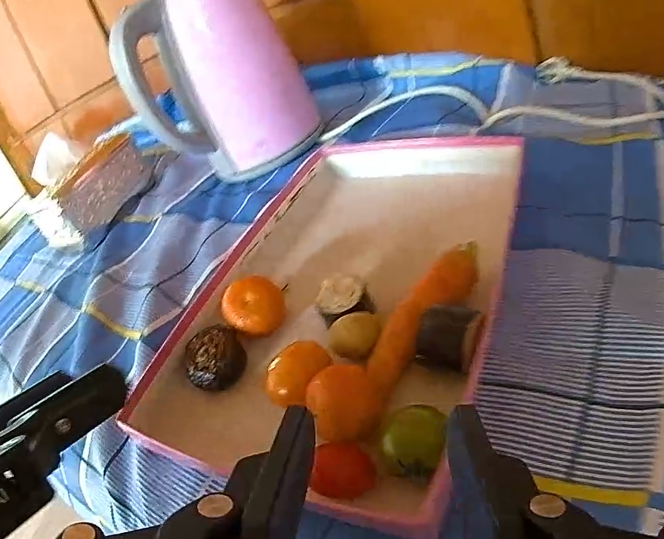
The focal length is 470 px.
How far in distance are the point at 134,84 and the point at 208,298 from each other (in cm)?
24.8

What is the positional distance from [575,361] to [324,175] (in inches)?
11.36

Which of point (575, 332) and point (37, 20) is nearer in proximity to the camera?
point (575, 332)

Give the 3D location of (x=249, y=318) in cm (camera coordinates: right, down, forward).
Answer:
(-5.1, 3.0, 28.4)

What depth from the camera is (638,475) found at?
0.497 ft

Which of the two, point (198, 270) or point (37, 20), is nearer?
point (198, 270)

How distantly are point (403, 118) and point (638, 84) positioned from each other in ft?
0.868

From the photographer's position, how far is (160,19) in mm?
404

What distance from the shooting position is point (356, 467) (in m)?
0.189

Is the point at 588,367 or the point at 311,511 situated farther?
the point at 588,367

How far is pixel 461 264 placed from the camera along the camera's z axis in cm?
25.4

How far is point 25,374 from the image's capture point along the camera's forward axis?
40.4 cm

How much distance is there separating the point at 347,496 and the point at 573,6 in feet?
1.750

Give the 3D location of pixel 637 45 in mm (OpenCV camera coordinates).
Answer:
(341, -266, 403)

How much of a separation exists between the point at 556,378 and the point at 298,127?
0.394 metres

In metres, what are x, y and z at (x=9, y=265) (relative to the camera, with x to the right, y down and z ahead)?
(-0.635, -0.017, 0.751)

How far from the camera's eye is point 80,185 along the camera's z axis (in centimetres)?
56.6

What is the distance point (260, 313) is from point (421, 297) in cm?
10.0

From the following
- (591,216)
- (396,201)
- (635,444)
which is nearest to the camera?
(635,444)

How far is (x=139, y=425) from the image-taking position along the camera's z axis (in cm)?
25.2

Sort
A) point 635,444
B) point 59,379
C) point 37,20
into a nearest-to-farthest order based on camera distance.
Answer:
point 635,444, point 59,379, point 37,20

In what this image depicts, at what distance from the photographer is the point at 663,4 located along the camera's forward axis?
0.352 metres

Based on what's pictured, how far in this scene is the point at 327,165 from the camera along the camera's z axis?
0.430 m
